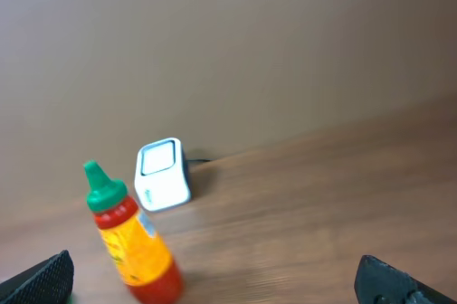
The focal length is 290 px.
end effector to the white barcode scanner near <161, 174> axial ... 39.2 cm
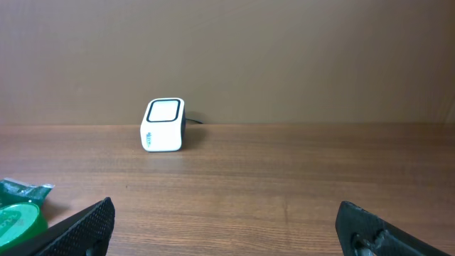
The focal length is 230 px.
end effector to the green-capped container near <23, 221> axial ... 10.1 cm
